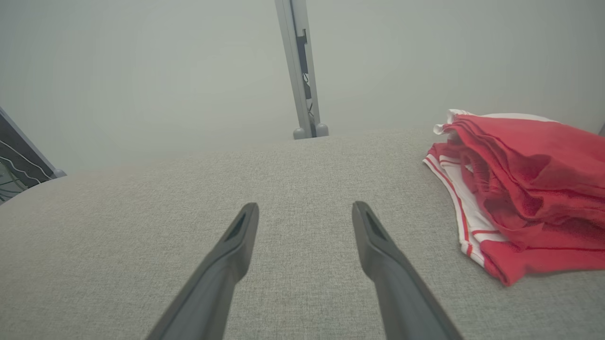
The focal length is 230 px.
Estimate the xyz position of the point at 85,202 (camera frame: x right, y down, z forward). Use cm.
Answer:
(-34.0, 2.4, 35.8)

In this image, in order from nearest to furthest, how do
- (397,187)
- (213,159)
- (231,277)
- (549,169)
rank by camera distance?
(231,277), (549,169), (397,187), (213,159)

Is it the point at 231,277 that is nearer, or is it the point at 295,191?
the point at 231,277

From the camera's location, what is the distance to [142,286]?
0.690 feet

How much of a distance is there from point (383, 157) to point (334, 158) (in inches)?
2.65

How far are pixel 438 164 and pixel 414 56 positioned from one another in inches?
19.70

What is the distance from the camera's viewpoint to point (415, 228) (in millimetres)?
214

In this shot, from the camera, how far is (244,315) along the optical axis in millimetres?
178

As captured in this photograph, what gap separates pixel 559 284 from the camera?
0.525ft

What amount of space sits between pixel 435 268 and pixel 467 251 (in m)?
0.03

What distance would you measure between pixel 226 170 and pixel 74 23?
0.70 m

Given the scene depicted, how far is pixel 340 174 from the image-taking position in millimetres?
297

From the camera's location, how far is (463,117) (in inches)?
9.25

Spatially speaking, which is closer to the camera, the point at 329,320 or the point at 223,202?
the point at 329,320

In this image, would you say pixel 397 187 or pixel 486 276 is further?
pixel 397 187

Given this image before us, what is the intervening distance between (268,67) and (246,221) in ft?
2.19

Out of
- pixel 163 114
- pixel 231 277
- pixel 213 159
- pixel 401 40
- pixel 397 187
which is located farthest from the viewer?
pixel 163 114

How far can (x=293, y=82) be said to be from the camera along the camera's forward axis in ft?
2.23

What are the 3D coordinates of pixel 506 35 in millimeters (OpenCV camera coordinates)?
(529, -392, 573)

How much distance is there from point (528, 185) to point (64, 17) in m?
1.01

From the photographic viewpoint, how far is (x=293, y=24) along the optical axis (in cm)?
59.9

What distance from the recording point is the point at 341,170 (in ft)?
1.00

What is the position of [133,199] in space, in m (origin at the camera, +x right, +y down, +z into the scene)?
(-0.239, 0.017, 0.329)
